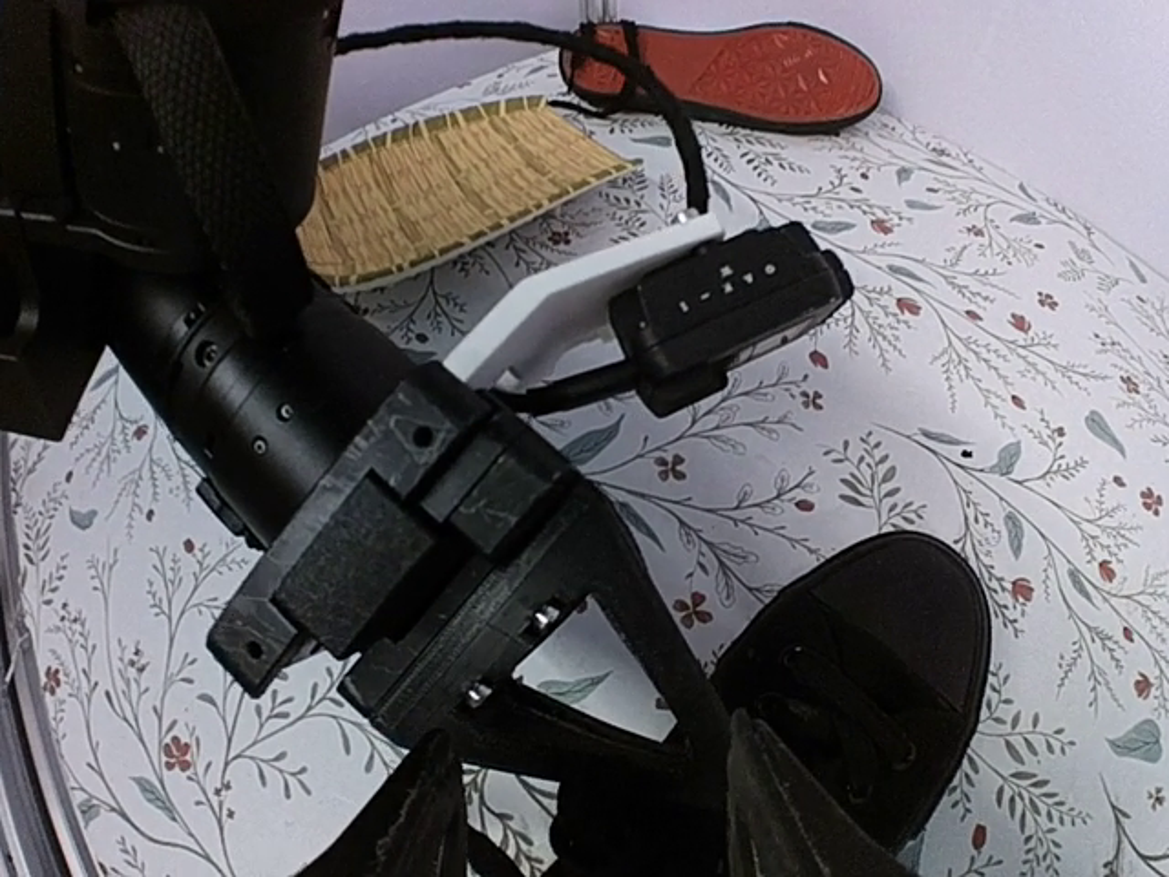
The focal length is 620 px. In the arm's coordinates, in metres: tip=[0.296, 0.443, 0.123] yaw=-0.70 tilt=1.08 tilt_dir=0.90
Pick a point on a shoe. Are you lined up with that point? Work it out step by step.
Shoe: pixel (895, 658)
Where the gripper would land, going straight down: (603, 773)
Gap right in the picture: about 0.085 m
Gap up in the picture: about 0.028 m
Picture right, in the arm's axes = (cos(yaw), sin(yaw)) = (cos(-0.70), sin(-0.70)) = (0.765, -0.644)
Picture up, in the arm's axes = (-sin(yaw), cos(yaw)) = (0.644, 0.765)
Move = gap right * picture right + gap up * picture up = 0.085 * (0.765, -0.644) + 0.028 * (0.644, 0.765) = (0.083, -0.033) m
Goal = tip + move = (0.296, 0.443) + (0.083, -0.033) = (0.379, 0.410) m
Distance to move = sqrt(0.083^2 + (-0.033)^2) = 0.089 m
Lined up (within 0.02 m)? 0.089 >= 0.02, so no
